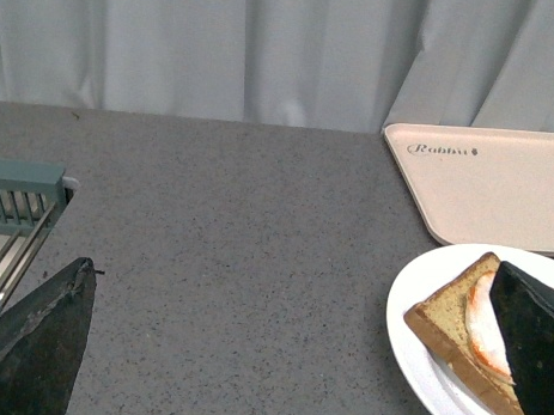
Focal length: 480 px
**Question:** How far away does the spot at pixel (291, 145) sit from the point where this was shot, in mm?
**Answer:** 666 mm

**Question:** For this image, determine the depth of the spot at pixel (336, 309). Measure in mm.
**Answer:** 420 mm

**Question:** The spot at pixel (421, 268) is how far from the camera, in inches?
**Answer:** 16.7 in

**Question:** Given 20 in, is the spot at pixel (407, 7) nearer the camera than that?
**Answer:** no

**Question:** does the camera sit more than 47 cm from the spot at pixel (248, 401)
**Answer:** no

